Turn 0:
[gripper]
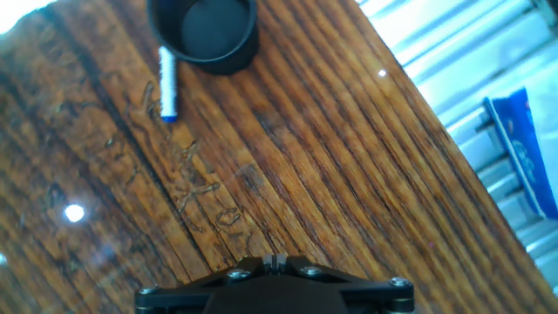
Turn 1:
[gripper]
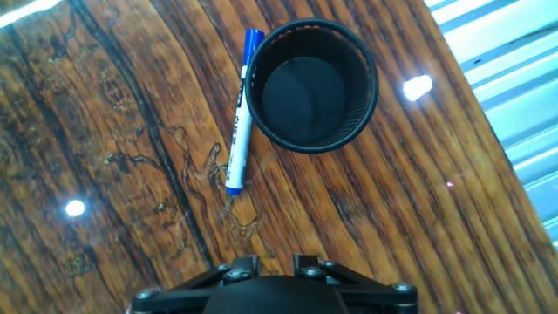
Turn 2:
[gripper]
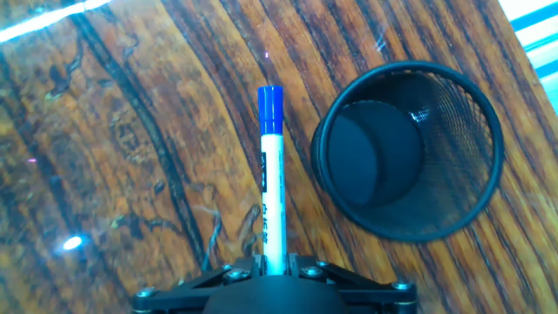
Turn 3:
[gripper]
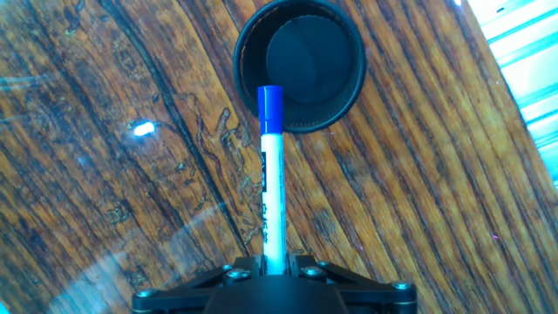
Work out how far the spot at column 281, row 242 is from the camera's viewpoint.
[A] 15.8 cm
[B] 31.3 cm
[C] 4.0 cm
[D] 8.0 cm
[A] 15.8 cm
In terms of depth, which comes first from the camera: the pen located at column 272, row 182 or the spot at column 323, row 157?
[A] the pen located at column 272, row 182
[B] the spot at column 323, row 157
[A] the pen located at column 272, row 182
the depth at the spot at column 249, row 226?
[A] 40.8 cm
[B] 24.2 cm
[A] 40.8 cm
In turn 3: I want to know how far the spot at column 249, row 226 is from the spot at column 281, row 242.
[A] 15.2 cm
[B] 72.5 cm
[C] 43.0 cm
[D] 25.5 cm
[D] 25.5 cm
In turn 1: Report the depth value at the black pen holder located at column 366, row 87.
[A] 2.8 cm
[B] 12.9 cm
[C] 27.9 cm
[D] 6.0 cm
[C] 27.9 cm
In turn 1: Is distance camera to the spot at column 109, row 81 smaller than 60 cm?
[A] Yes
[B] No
[A] Yes
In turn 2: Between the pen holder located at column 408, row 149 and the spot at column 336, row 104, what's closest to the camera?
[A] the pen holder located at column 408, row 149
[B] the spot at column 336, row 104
[B] the spot at column 336, row 104
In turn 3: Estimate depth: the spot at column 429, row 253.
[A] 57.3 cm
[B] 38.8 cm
[B] 38.8 cm
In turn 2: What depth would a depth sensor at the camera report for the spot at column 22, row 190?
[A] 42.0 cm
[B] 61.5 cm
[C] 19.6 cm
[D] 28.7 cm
[D] 28.7 cm
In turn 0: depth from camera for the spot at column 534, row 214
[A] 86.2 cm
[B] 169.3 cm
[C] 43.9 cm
[C] 43.9 cm
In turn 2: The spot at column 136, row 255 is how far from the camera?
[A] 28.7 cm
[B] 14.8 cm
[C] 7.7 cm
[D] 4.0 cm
[A] 28.7 cm
